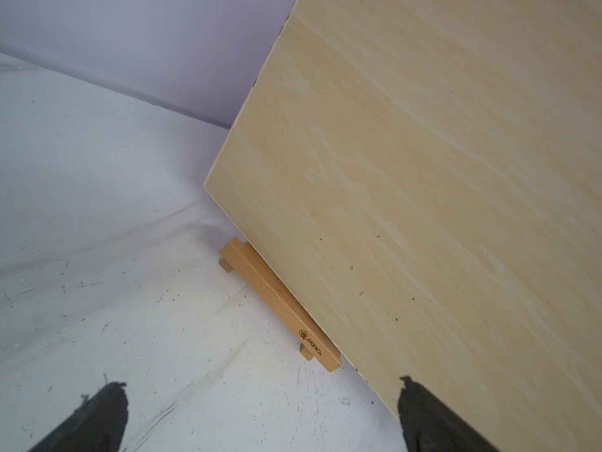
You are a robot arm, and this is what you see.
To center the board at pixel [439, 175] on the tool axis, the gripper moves 12.5 centimetres right and 3.8 centimetres up.
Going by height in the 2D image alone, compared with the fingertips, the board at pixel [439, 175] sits higher.
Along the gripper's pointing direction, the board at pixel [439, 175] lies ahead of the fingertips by 13.8 centimetres.
